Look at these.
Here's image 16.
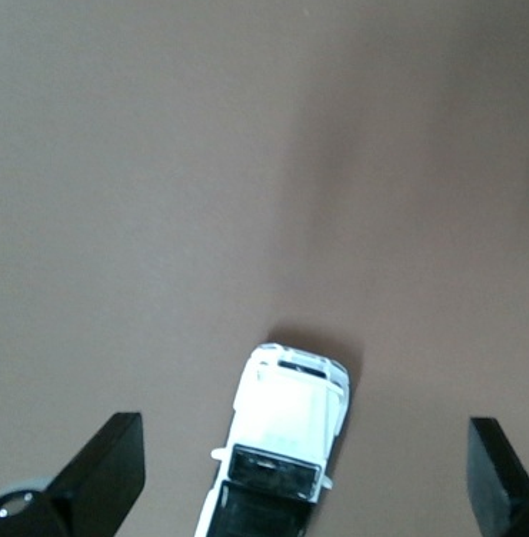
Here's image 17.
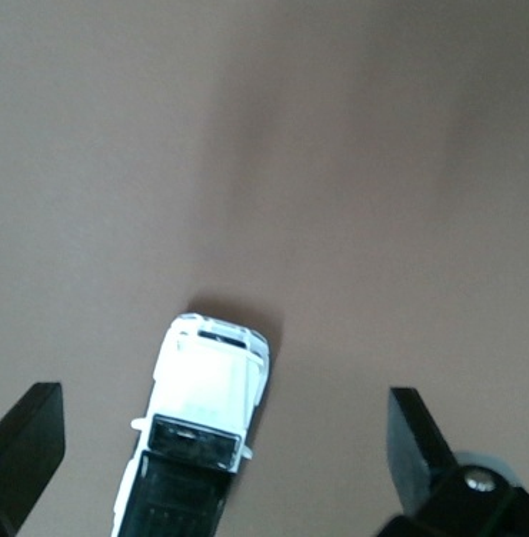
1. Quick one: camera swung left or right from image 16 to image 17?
right
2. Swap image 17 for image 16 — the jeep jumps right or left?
right
